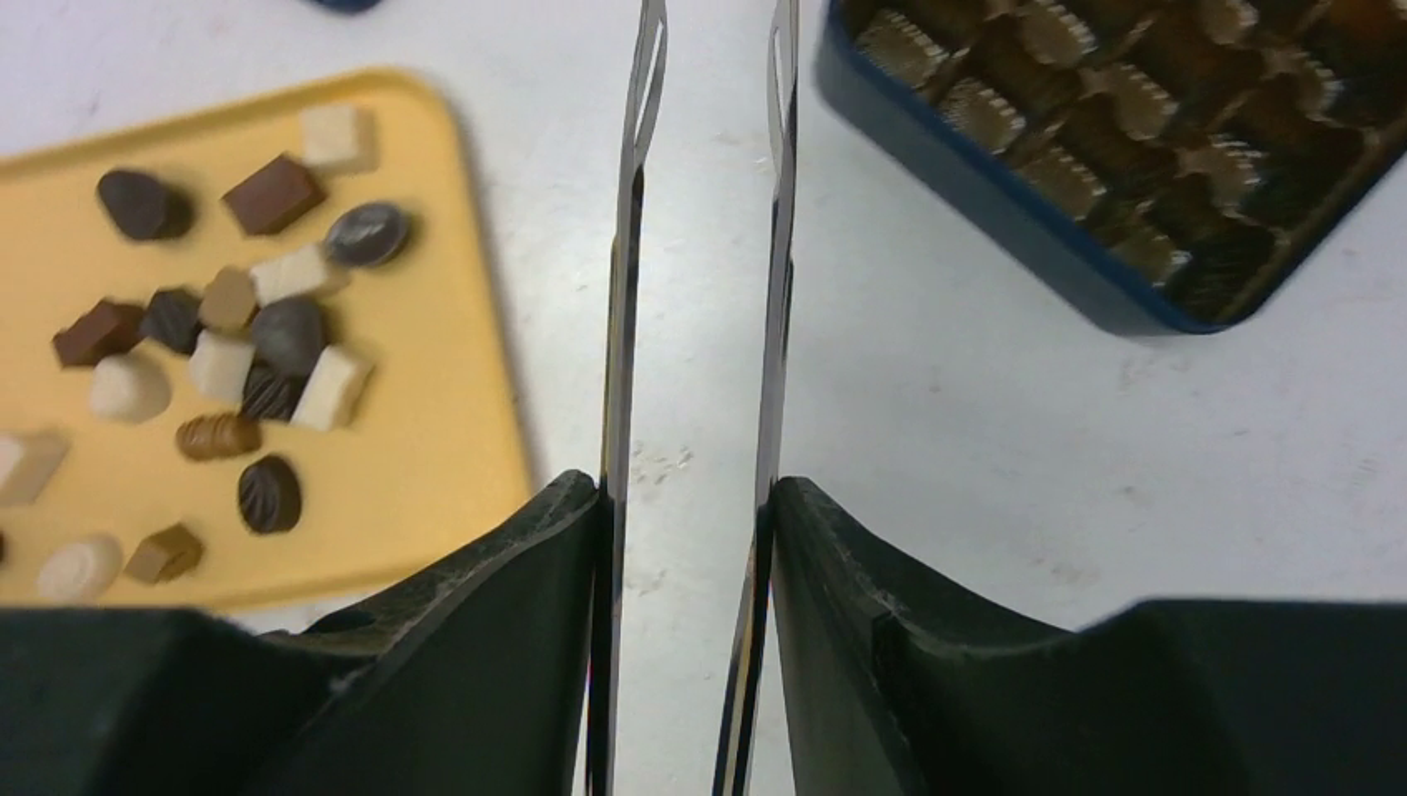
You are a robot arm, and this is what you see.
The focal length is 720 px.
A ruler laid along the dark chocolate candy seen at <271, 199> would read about 3.9 centimeters.
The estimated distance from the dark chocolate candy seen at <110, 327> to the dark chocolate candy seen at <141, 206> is 5.4 centimeters.
